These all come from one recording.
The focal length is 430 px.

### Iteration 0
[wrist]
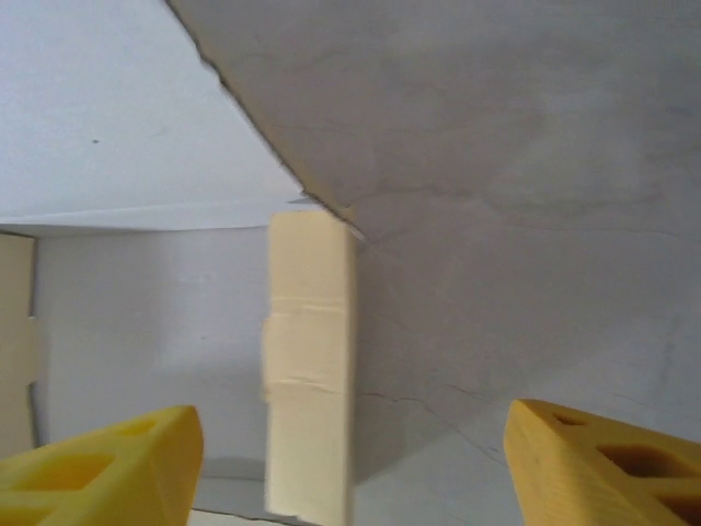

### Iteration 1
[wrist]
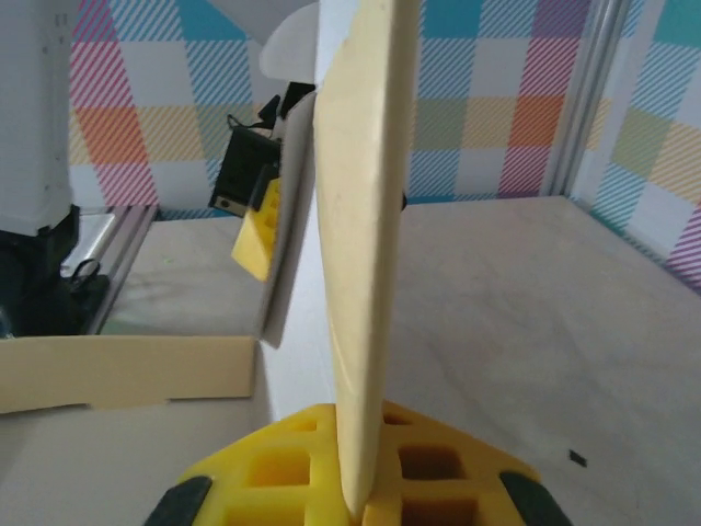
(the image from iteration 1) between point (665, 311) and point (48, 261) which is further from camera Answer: point (665, 311)
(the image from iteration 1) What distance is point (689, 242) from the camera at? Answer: 57 cm

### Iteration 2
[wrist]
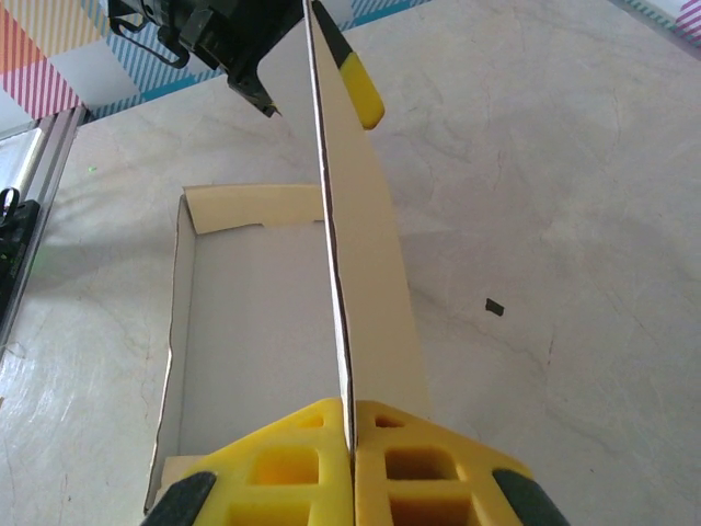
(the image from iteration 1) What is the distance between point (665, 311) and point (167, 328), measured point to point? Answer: 57 cm
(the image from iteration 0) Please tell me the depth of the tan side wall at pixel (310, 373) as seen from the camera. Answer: 19 cm
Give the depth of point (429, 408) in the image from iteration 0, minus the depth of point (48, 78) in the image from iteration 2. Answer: -40 cm
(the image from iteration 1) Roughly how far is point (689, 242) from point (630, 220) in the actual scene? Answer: 10 cm
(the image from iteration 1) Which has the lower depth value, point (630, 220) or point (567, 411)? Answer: point (567, 411)
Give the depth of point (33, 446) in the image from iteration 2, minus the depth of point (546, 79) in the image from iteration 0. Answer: 7 cm
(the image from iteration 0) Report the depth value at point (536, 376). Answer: 22 cm
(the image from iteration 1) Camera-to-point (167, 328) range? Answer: 47 cm
